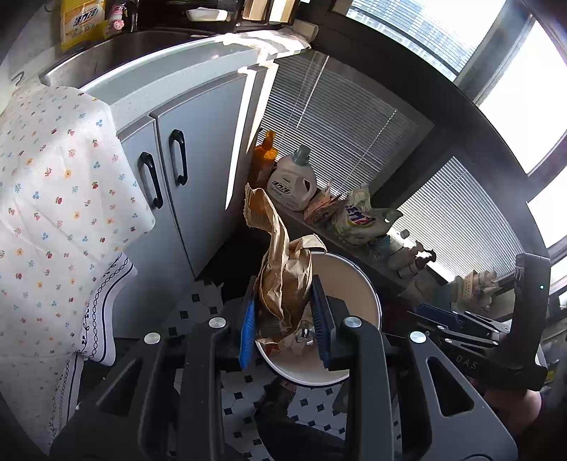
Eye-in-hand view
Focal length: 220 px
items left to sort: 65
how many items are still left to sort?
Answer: there are 65 items left to sort.
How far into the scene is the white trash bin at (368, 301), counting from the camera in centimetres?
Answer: 40.8
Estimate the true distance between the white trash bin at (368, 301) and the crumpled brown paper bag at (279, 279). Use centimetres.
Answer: 37.7
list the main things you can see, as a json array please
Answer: ["black gripper", "crumpled brown paper", "white bin", "sink", "cabinets with black handles", "white patterned cloth", "orange bottle", "white jug with a grey cap", "windows with blinds", "tiled floor"]
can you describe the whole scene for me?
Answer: a black gripper is holding a crumpled piece of brown paper over a round white bin on a patterned tile floor. there's a counter with a sink and pale cabinets on the left, partly hidden by a white cloth with a small floral print. on the right, bottles and bags of supplies sit on a ledge beside windows with blinds.
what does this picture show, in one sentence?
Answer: a gripper with black fingers holds crumpled brown paper above a white bin in a room with a sink, cabinets and big windows.
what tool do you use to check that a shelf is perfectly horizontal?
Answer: a spirit level
